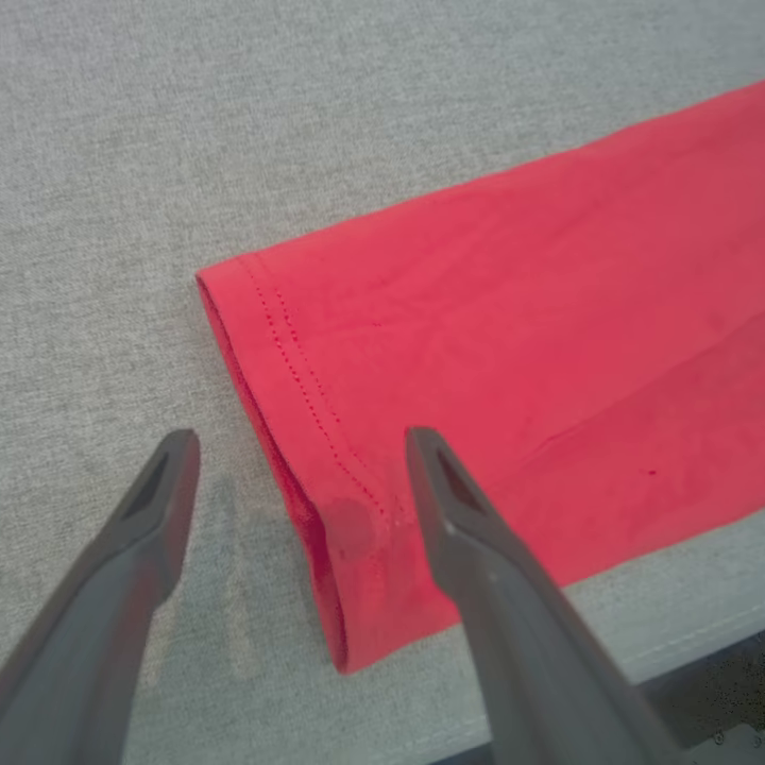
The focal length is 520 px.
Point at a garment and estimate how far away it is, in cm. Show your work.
Pixel: (567, 311)
Opposite edges: (596, 143), (732, 520)
Size in pixels = sqrt((732 - 596)^2 + (520 - 143)^2) = 401 px
True size: about 14.0 cm
Depth = focal length * true size / size in pixels = 520 * 14.0 / 401 = 18.2 cm
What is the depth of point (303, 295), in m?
0.15
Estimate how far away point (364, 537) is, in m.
0.15
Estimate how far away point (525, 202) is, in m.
0.17
